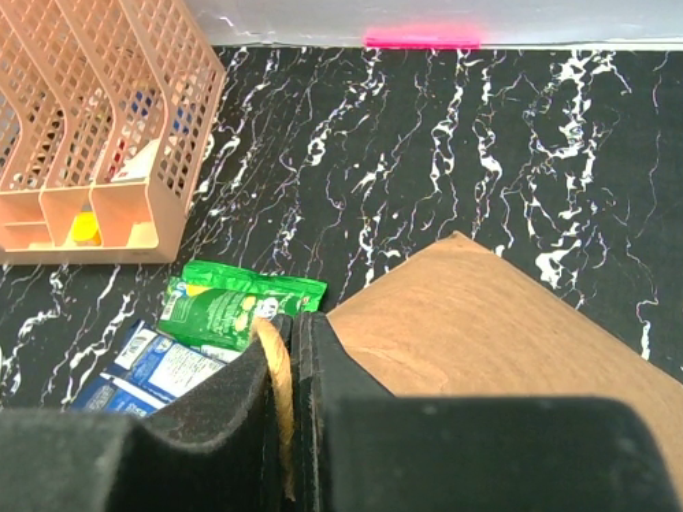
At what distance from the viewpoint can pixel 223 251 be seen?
0.658 meters

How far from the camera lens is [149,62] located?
0.630 m

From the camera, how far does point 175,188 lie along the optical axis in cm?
68.0

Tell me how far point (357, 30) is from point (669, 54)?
1.261 ft

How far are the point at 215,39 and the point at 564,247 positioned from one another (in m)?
0.613

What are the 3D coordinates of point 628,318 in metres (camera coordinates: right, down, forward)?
(0.263, 0.057, 0.498)

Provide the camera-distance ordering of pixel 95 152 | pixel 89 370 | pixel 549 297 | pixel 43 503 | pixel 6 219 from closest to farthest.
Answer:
pixel 43 503
pixel 549 297
pixel 89 370
pixel 6 219
pixel 95 152

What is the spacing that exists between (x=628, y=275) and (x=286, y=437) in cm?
49.7

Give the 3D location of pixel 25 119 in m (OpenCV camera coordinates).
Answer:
(-0.446, -0.192, 0.740)

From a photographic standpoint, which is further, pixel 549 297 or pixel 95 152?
pixel 95 152

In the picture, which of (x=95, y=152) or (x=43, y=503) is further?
(x=95, y=152)

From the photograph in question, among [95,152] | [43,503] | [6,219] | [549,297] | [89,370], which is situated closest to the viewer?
[43,503]

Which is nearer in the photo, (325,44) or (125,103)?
(125,103)

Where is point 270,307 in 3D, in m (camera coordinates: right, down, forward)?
(-0.076, 0.055, 0.573)

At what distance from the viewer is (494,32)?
0.684 m

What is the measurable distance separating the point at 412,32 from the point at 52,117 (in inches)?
21.15

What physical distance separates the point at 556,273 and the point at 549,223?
5.6cm

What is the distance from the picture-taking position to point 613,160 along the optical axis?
0.572 metres

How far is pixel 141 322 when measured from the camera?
58.7 centimetres

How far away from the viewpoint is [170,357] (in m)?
0.546

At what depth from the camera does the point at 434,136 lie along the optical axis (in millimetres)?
649

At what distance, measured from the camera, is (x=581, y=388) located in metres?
0.425

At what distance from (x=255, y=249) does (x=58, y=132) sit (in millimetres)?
398
